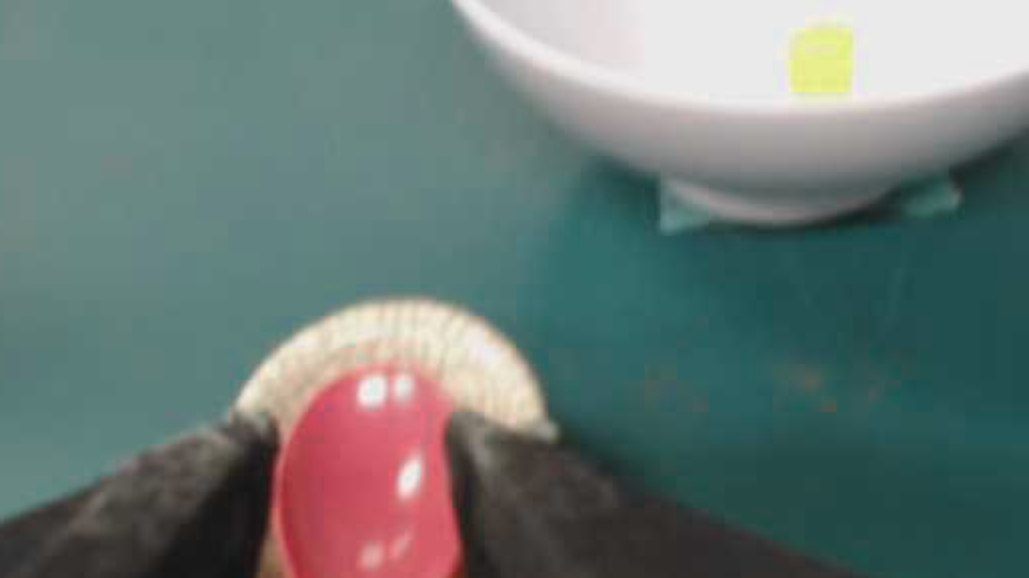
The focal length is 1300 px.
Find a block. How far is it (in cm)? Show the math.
Location: (823, 59)
Edges: (789, 60), (853, 60)
Span in pixels = 853 − 789 = 64 px
Real span ≈ 1.4 cm
Depth = focal length × real span ÷ span in pixels = 1300 × 1.4 ÷ 64 = 28.4 cm
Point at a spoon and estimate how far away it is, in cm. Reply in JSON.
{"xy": [369, 519], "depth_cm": 23.5}
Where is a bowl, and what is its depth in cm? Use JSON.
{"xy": [651, 111], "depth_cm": 23.6}
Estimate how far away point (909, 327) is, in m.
0.275
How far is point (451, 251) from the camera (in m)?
0.314
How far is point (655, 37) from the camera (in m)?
0.323
